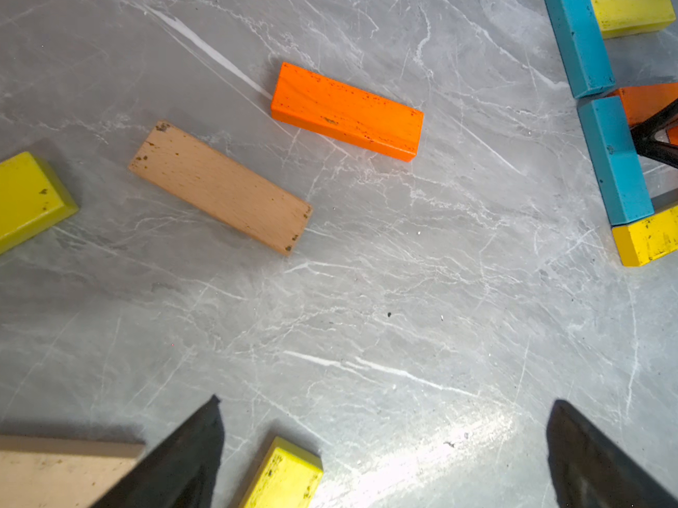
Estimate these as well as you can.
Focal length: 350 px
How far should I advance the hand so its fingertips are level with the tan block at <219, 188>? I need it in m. 0.107 m.
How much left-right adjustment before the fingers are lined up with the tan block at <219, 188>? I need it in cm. 8.7 cm to the left.
